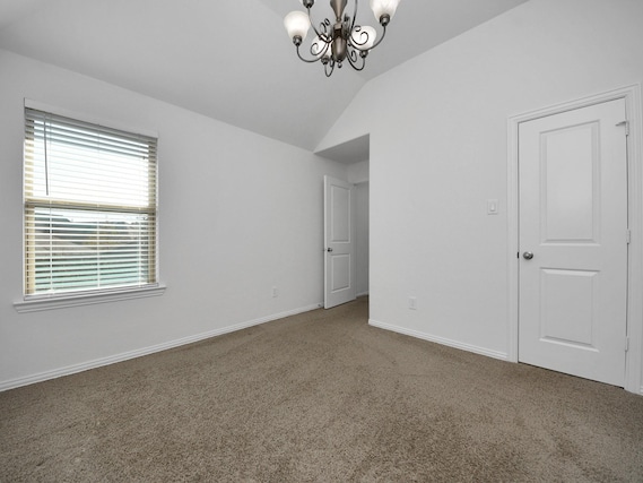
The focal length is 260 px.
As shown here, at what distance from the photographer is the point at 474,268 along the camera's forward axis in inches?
97.1

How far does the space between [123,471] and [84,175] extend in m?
2.05

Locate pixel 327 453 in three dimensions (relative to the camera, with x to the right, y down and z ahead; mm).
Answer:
(19, 1009, 1266)

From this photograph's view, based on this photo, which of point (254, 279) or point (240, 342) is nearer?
point (240, 342)

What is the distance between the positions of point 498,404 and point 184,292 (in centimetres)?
267

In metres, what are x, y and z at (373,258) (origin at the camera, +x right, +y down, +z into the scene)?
(0.60, 0.20, 3.17)

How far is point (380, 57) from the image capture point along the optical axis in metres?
2.83

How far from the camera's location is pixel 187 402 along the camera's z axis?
1.63 metres

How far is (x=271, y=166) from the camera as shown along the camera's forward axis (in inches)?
133

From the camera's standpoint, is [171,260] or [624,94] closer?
[624,94]

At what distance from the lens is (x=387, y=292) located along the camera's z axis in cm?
306

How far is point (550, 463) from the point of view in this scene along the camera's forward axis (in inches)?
49.8

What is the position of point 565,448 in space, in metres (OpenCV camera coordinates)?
(1.18, 1.01, 1.36)

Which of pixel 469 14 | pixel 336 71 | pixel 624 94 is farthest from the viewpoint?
pixel 336 71

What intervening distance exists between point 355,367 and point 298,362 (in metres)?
0.47

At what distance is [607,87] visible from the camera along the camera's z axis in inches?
75.3

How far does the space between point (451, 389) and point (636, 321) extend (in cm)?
126

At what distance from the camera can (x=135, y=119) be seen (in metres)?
2.26

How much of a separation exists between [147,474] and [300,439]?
0.69 meters

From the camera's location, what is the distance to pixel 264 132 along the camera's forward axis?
10.7 ft

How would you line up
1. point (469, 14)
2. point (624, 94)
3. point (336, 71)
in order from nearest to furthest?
point (624, 94)
point (469, 14)
point (336, 71)

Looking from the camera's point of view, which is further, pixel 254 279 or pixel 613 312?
pixel 254 279

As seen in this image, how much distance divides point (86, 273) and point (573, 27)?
4.12 meters
